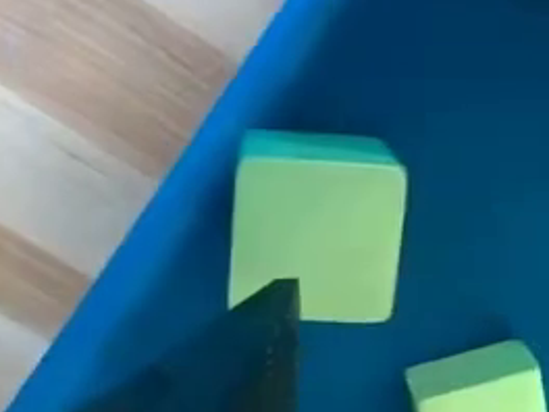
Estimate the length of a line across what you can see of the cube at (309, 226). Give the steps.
Physical span ≈ 2.9 cm
Edge pixels: (231, 221), (401, 234)
Apparent span = √((401 - 231)² + (234 - 221)²) = 170 px
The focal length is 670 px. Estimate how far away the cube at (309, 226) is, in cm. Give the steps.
Distance = focal length × physical span / apparent span = 670 × 2.9 / 170 = 11.4 cm
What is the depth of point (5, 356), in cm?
15.2
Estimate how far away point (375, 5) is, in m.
0.141
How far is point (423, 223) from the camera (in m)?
0.155
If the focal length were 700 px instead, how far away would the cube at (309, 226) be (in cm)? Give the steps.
Distance = focal length × physical span / apparent span = 700 × 2.9 / 170 = 11.9 cm
